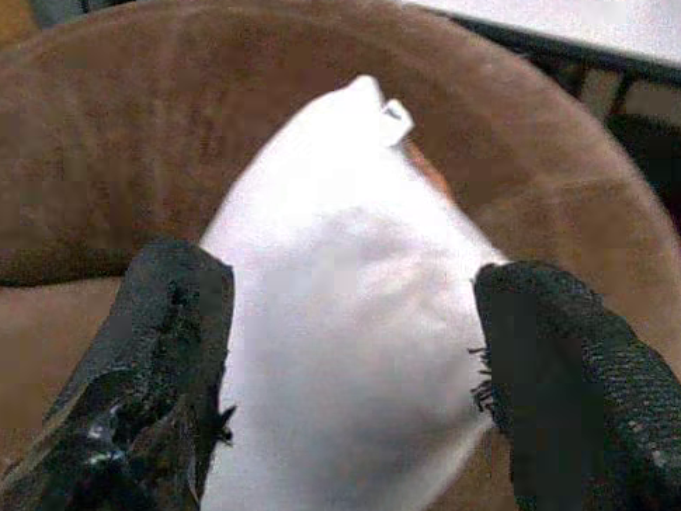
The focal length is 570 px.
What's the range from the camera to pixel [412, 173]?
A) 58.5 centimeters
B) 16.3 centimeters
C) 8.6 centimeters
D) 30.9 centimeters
D) 30.9 centimeters

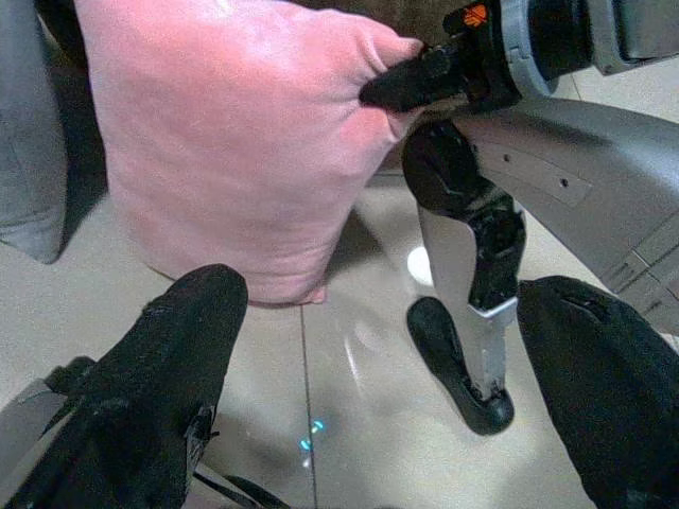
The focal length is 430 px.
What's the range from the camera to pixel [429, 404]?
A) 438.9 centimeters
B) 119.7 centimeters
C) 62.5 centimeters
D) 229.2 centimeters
C) 62.5 centimeters

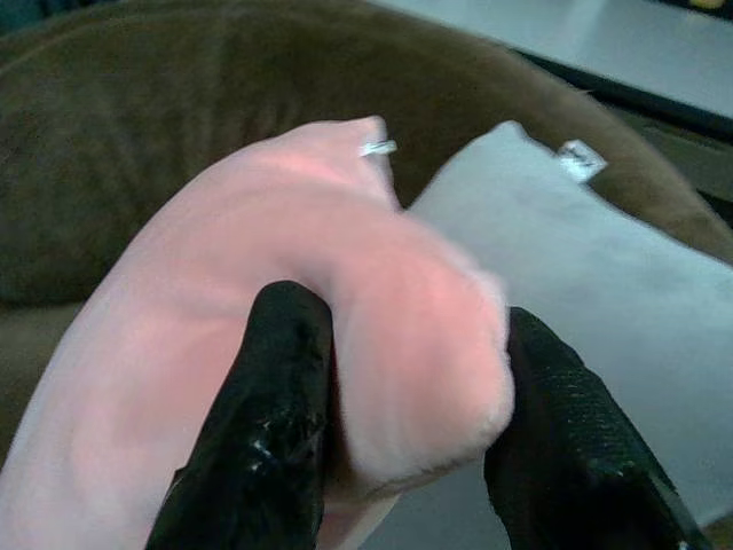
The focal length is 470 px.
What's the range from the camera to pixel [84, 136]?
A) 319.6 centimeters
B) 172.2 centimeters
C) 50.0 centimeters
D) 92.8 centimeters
C) 50.0 centimeters

